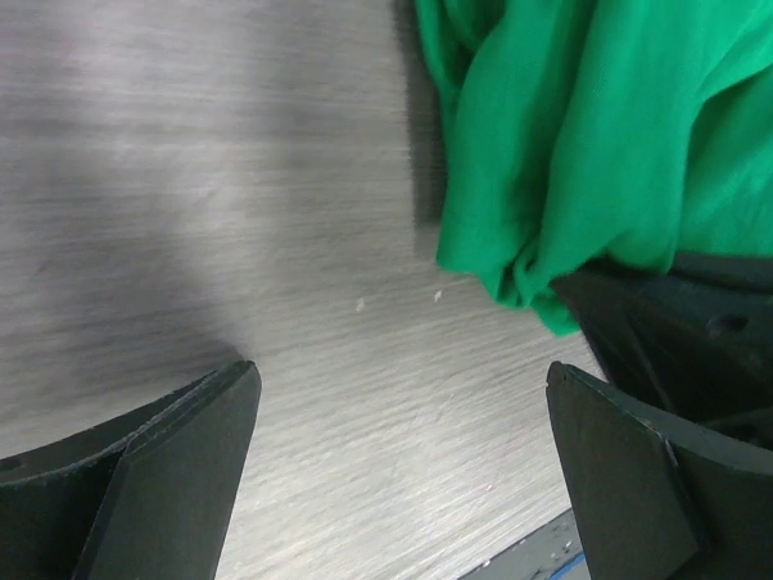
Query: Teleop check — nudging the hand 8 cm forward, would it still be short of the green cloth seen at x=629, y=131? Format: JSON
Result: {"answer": false}
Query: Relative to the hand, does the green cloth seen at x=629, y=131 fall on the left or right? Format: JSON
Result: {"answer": "right"}
